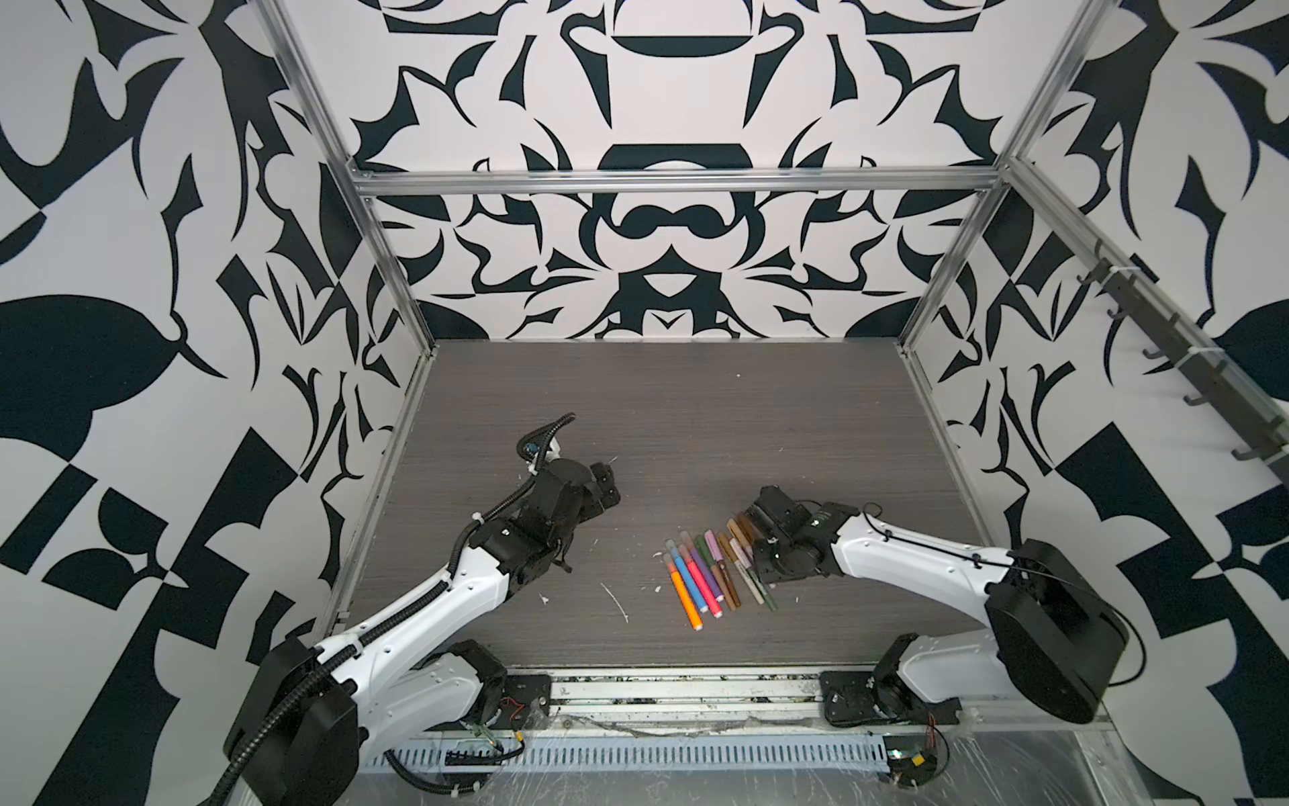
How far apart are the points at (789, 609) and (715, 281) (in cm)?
69.0
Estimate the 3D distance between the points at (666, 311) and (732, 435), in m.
0.35
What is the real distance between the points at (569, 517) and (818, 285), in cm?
81.4
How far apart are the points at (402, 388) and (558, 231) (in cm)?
51.8
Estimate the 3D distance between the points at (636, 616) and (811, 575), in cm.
28.8
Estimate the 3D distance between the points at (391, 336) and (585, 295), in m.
0.44
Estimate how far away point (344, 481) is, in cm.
94.8
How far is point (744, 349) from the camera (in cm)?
127.3
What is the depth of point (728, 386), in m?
1.17
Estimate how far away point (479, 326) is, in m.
1.24
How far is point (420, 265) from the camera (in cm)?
111.4
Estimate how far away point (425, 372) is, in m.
1.23
